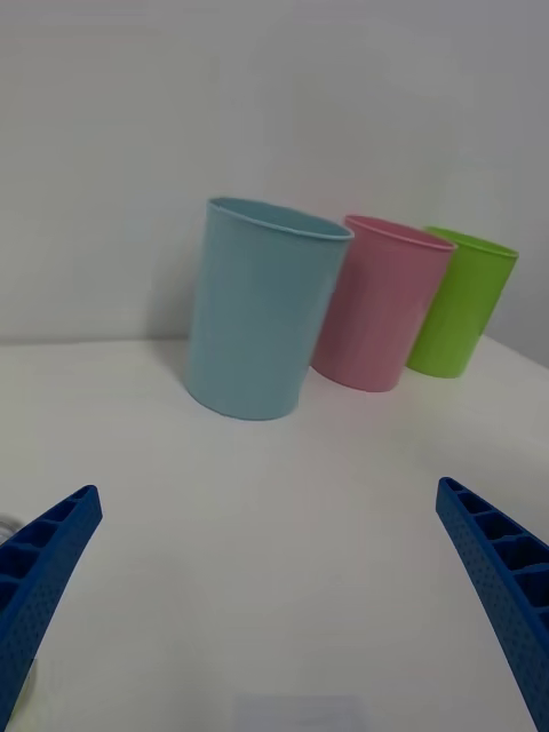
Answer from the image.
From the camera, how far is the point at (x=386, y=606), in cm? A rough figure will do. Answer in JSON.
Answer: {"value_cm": 33}
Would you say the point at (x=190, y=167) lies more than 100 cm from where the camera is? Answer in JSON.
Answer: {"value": false}
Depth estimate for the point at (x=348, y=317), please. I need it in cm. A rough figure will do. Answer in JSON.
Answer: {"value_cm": 63}
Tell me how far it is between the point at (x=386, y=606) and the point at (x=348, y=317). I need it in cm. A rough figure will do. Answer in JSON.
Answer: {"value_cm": 39}
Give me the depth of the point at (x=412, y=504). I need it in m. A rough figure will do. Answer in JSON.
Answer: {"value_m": 0.45}
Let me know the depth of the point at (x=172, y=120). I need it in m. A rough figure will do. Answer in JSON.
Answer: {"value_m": 0.53}
